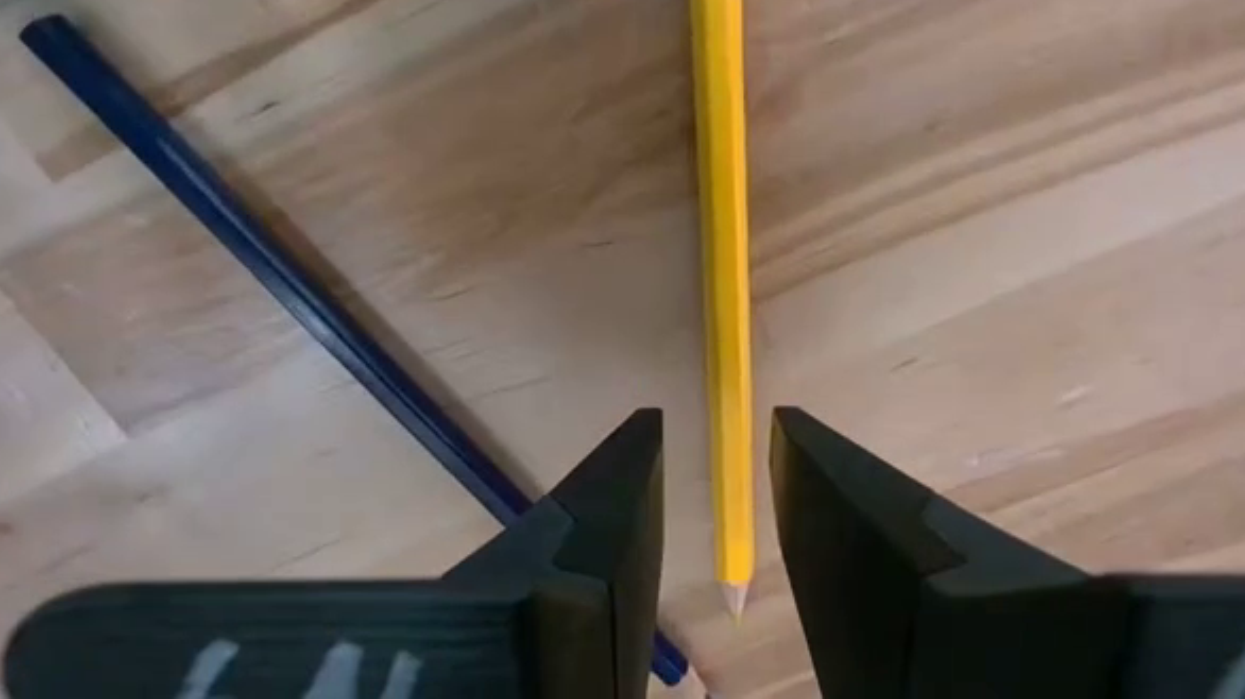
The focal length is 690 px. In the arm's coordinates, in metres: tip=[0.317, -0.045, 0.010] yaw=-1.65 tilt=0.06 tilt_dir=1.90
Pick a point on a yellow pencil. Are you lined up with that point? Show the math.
Yellow pencil: at (714, 253)
Spot straight below the gripper: (721, 385)
Offset right in the picture ≈ -0.002 m
Offset up in the picture ≈ 0.025 m
Picture right, in the arm's axes = (cos(yaw), sin(yaw)) = (cos(-1.65), sin(-1.65)) = (-0.079, -0.997)
Picture up, in the arm's axes = (-sin(yaw), cos(yaw)) = (0.997, -0.079)
Move = offset right × picture right + offset up × picture up = -0.002 × (-0.079, -0.997) + 0.025 × (0.997, -0.079) = (0.025, 0.000) m
Target = tip + move = (0.317, -0.045) + (0.025, 0.000) = (0.342, -0.045) m
Distance to move = √(0.025² + 0.000²) = 0.025 m
Lined up (within 0.02 m)? 0.025 ≥ 0.02, so no
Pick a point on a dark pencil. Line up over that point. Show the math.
Dark pencil: at (287, 285)
Spot straight below the gripper: (721, 385)
Offset right in the picture ≈ -0.075 m
Offset up in the picture ≈ 0.019 m
Picture right, in the arm's axes = (cos(yaw), sin(yaw)) = (cos(-1.65), sin(-1.65)) = (-0.079, -0.997)
Picture up, in the arm's axes = (-sin(yaw), cos(yaw)) = (0.997, -0.079)
Move = offset right × picture right + offset up × picture up = -0.075 × (-0.079, -0.997) + 0.019 × (0.997, -0.079) = (0.025, 0.073) m
Target = tip + move = (0.317, -0.045) + (0.025, 0.073) = (0.342, 0.028) m
Distance to move = √(0.025² + 0.073²) = 0.077 m
Lined up already (within 0.02 m)? 0.077 ≥ 0.02, so no
